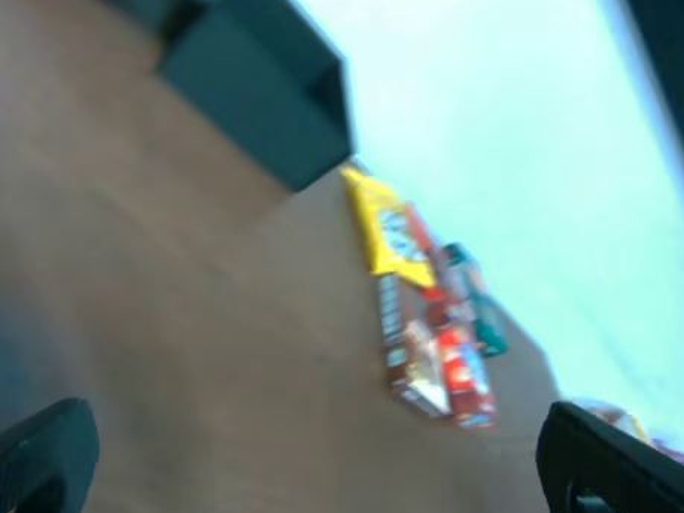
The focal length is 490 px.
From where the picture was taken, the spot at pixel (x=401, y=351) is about 0.488 m away.
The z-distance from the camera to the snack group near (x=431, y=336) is 0.549 m.
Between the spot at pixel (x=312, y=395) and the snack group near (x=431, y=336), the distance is 0.215 m.
